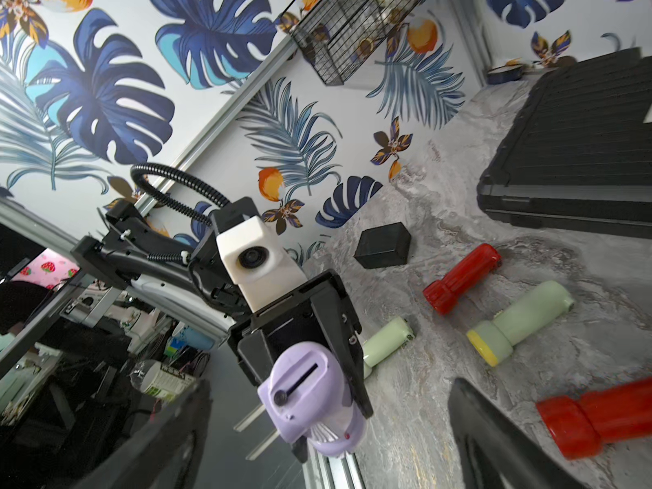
The spot at pixel (526, 356) sits 32.9cm from the camera.
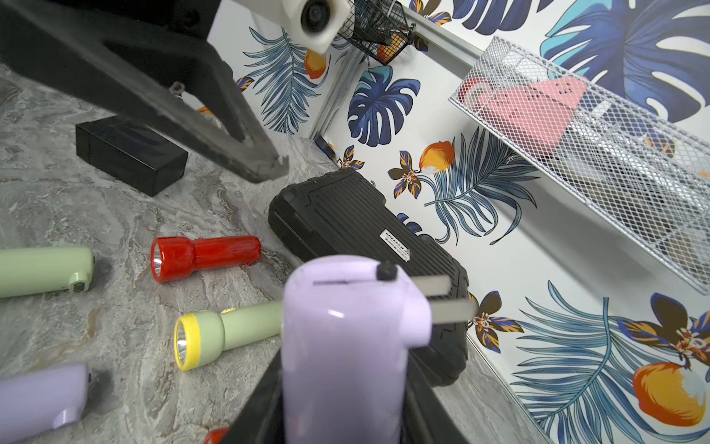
The spot at pixel (105, 351) sits 21.6cm from the camera.
